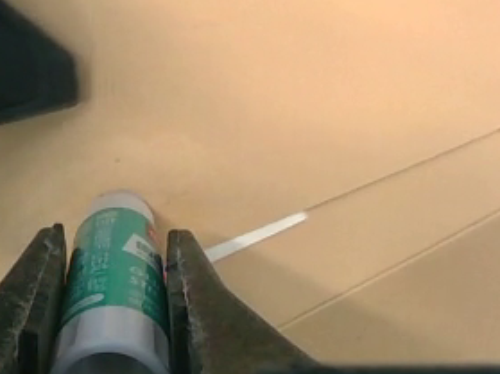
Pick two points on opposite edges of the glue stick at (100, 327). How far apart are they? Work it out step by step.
Physical span ≈ 1.7 cm
Edge pixels: (60, 327), (167, 327)
Span in pixels = 167 − 60 = 107 px
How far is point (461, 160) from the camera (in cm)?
16.2
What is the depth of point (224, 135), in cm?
16.8
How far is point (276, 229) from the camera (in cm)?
16.8
